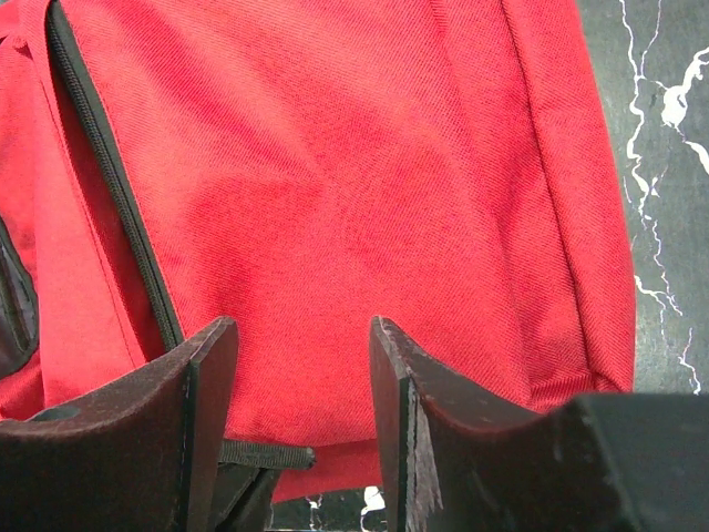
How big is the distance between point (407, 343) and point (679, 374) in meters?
0.237

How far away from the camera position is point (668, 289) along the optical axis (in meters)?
0.275

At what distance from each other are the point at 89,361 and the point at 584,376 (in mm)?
241

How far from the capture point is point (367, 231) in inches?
7.85

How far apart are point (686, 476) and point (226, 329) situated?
0.370ft

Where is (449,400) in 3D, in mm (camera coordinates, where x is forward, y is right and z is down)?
(80, 15, 22)

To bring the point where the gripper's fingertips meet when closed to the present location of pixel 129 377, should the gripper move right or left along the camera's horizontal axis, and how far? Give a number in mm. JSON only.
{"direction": "left", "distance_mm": 28}

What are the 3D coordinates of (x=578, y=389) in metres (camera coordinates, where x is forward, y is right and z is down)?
(0.206, 0.094, 0.052)

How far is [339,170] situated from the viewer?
0.660 ft

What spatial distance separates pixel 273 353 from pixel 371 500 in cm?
17.8

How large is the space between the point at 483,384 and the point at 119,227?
0.172 m

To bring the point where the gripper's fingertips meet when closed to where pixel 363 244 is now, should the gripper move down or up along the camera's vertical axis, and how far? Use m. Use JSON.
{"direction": "up", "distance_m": 0.028}

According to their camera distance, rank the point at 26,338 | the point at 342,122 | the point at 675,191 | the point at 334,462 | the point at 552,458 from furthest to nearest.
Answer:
1. the point at 26,338
2. the point at 675,191
3. the point at 334,462
4. the point at 342,122
5. the point at 552,458

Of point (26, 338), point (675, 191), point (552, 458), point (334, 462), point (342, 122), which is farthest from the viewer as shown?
point (26, 338)

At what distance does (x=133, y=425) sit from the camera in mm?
66

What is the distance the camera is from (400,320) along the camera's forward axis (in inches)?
7.73

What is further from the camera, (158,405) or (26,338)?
(26,338)

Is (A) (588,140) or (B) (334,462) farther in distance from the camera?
(B) (334,462)

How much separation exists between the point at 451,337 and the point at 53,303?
20.9cm

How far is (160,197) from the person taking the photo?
0.198 m

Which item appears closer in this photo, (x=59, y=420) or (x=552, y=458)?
(x=552, y=458)

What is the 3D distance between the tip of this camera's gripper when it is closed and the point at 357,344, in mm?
61

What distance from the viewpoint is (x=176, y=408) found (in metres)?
0.085

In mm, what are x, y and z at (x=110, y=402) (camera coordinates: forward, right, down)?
(77, -41, 23)

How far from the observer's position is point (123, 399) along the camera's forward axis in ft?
0.259

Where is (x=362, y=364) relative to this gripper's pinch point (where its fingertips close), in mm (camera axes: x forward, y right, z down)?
(56, 20, 23)

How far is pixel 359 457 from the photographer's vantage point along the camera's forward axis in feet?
0.789
